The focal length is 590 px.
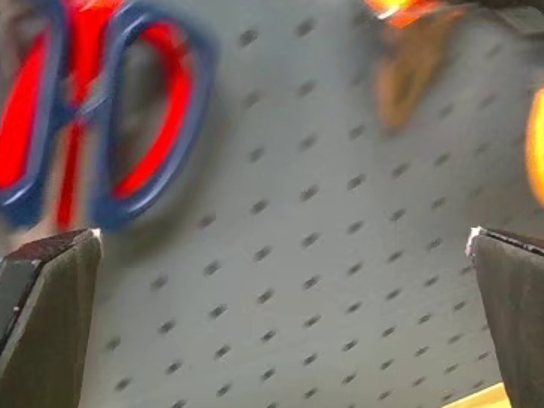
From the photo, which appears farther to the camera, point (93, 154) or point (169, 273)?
point (169, 273)

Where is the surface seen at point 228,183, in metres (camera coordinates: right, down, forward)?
(-0.018, -0.008, 0.244)

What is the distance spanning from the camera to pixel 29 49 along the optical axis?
0.184 m

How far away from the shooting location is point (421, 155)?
0.922ft

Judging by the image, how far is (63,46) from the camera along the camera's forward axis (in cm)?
17.3

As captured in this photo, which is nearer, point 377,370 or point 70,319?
point 70,319

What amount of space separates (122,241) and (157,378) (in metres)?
0.077

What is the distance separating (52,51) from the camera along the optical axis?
0.173 metres

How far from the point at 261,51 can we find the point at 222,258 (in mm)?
91

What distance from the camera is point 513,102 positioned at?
291mm

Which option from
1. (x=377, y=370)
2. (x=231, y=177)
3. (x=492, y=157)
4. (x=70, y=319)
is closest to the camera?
(x=70, y=319)

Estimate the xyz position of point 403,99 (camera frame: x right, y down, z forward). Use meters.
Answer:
(0.057, -0.046, 0.262)

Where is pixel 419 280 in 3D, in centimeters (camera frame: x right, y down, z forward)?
(7.8, 4.1, 31.9)

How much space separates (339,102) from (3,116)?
133mm

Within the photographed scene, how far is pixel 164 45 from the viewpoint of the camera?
0.650 feet

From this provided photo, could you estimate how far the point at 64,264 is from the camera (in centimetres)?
8.6

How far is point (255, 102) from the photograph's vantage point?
23.3cm

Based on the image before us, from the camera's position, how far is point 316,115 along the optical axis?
0.812 ft

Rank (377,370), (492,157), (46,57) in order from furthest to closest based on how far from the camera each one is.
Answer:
1. (377,370)
2. (492,157)
3. (46,57)

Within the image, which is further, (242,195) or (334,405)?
(334,405)

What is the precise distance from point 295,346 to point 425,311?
0.080 meters

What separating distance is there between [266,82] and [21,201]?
0.337 feet

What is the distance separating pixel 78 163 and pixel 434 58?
0.159m
